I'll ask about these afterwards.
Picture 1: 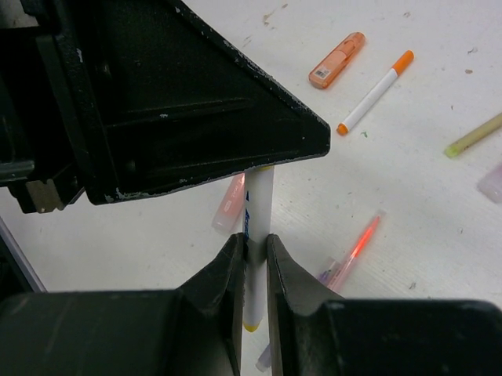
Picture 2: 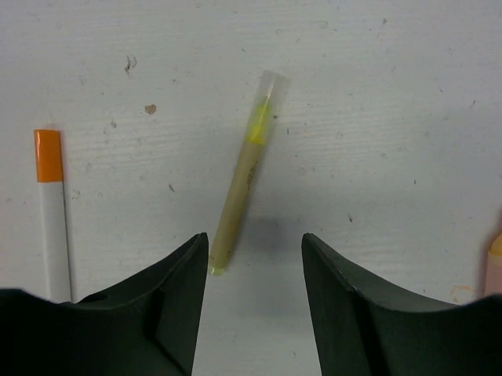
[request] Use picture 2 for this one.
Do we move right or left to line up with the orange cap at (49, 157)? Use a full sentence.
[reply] Relative to my fingers, the orange cap at (49, 157) is on my left.
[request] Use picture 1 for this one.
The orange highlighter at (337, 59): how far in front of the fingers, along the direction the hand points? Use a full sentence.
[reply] The forward offset of the orange highlighter at (337, 59) from the gripper's fingertips along the gripper's pointing direction is 26.8 centimetres.
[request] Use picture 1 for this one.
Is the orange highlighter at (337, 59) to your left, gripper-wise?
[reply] no
